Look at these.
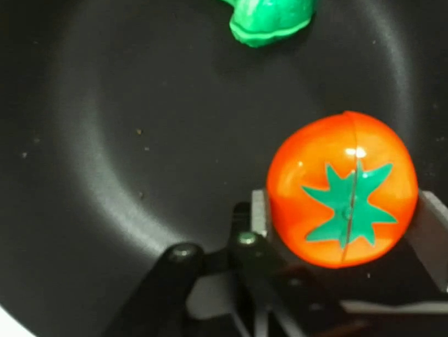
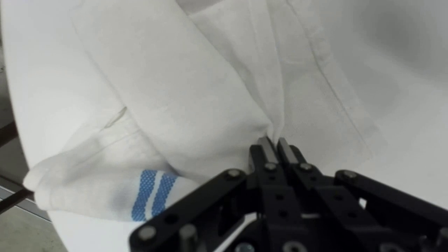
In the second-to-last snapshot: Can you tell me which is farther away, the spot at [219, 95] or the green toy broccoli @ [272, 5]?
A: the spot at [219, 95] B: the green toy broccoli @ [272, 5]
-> A: the spot at [219, 95]
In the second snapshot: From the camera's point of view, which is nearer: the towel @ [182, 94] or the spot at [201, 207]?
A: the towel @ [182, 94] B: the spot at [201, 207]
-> B: the spot at [201, 207]
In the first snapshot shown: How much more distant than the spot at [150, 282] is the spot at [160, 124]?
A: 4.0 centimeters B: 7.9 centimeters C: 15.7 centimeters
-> C: 15.7 centimeters
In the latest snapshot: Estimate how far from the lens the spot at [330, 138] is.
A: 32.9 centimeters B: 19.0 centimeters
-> B: 19.0 centimeters
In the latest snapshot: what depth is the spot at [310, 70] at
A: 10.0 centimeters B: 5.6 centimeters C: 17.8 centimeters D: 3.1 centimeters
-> C: 17.8 centimeters
